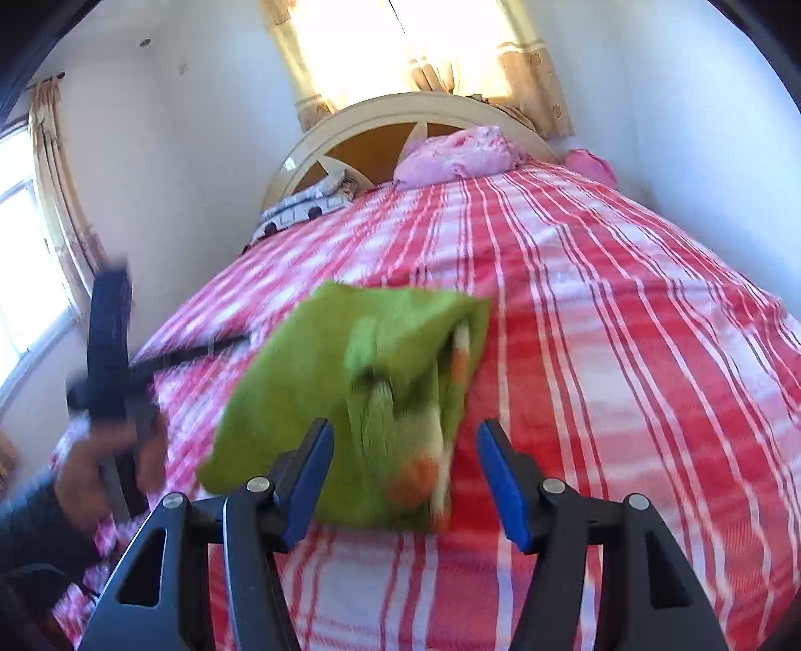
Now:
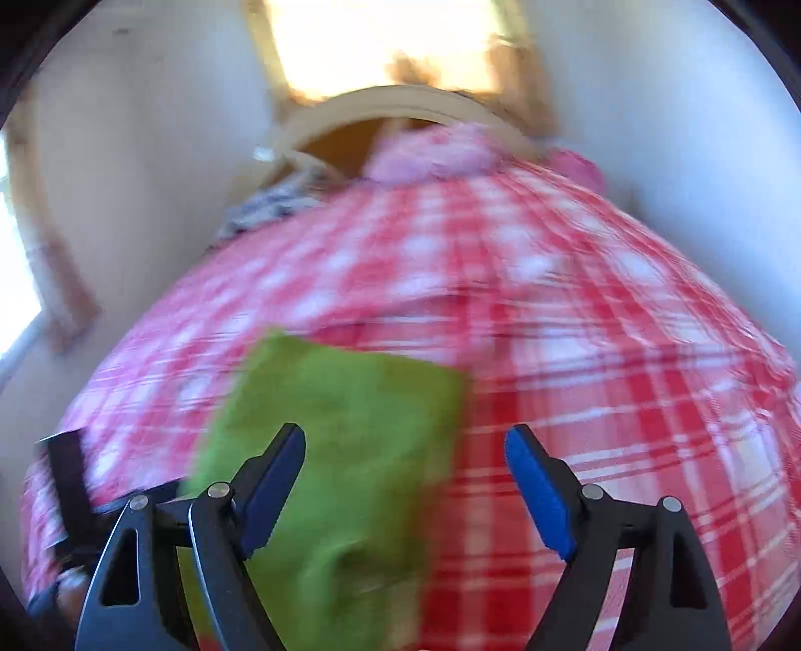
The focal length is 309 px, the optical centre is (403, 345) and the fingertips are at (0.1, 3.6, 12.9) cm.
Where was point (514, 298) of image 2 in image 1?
[529, 256]
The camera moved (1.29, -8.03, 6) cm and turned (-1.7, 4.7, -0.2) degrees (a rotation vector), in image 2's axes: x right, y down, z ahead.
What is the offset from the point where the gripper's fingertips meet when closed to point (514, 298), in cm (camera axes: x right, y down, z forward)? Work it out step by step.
Same point in image 1: (529, 256)
Lens distortion: too large to triangulate
Estimated depth ≈ 33.5 cm
Right of the camera ≈ 12.8 cm
Down from the camera ≈ -5.4 cm
From the fingertips = (right, down, depth) - fingertips = (12.8, -5.4, 33.5) - (0.1, 3.6, 12.9) = (12.7, -9.0, 20.6) cm
Between the fingers? no
